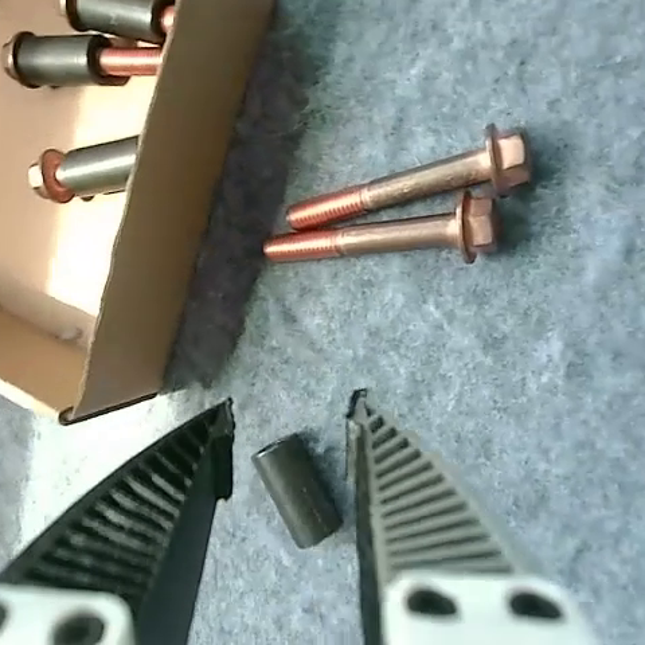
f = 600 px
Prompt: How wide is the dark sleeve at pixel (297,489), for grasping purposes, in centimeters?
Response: I'd say 1.8cm.

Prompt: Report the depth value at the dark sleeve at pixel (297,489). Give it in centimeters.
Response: It's 19.9cm away.

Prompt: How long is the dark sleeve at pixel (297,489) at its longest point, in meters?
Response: close to 0.035m

